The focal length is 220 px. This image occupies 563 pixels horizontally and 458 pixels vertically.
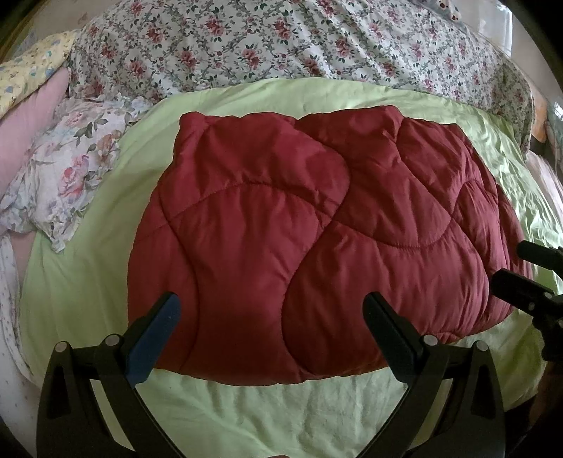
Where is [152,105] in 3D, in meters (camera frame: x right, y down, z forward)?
(-0.313, -0.329, 0.441)

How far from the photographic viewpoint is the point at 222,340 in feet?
0.444

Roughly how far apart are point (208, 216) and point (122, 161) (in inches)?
13.98

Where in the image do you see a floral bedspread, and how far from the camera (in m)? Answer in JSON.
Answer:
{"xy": [299, 46], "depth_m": 0.356}

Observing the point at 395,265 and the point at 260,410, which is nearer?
the point at 395,265

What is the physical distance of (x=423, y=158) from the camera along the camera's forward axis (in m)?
0.186

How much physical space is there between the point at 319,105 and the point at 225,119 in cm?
25.7

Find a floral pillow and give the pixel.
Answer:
[67,169]

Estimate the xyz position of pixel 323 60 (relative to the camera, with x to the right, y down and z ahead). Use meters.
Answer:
(0.123, -0.405, 0.389)

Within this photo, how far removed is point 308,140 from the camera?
0.717 feet

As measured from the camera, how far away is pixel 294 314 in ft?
0.449

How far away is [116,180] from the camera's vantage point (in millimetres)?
348

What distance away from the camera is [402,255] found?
14.2 centimetres

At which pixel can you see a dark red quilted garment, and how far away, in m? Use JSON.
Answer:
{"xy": [317, 240], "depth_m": 0.162}

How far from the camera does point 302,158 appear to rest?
194mm

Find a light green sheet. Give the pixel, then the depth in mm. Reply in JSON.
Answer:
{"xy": [282, 405], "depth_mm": 172}

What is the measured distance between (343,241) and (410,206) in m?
0.071

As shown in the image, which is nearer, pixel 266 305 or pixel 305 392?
pixel 266 305

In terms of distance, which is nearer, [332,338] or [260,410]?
[332,338]

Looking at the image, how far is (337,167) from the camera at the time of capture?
0.636 ft

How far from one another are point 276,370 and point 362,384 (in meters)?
0.120
